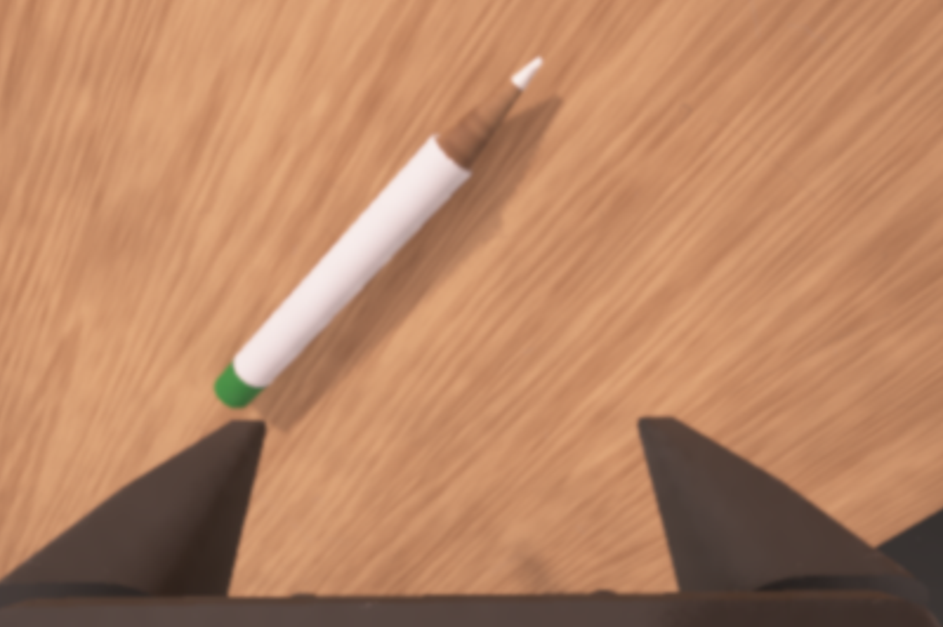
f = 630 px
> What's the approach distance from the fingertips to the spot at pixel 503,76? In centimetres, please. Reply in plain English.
To be level with the spot at pixel 503,76, the gripper must still advance 7.1 cm.
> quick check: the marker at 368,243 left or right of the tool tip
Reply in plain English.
From the hand's current position, the marker at 368,243 is to the left.
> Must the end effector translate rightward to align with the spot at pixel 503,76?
Yep.
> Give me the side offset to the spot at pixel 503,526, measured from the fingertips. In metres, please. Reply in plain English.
For the fingers to line up with the spot at pixel 503,526, the hand should shift 0.021 m to the right.
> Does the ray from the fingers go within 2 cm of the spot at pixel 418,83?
Nope.
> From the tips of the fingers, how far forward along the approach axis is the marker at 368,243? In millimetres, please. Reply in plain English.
Along the gripper's pointing direction, the marker at 368,243 lies ahead of the fingertips by 59 mm.
